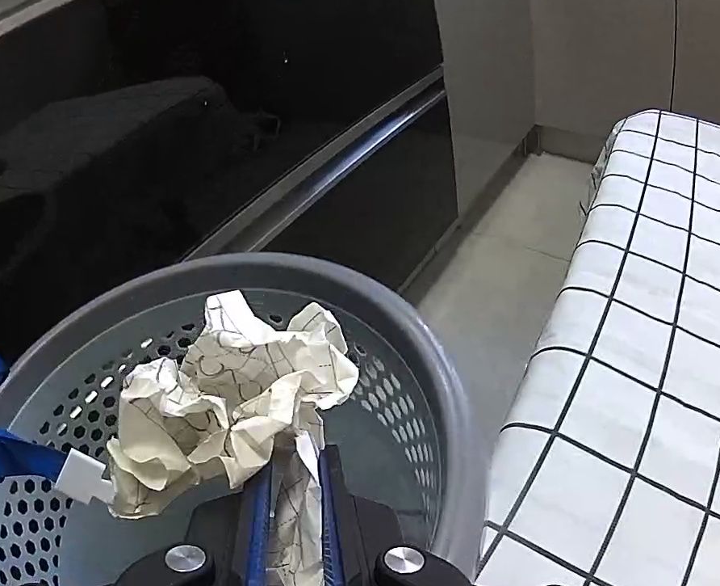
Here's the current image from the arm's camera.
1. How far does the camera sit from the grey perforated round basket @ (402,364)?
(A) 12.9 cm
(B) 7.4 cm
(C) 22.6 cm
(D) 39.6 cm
C
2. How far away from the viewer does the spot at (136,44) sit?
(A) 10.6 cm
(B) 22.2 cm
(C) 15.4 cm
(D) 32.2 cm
D
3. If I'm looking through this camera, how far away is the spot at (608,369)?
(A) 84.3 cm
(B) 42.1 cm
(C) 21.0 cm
C
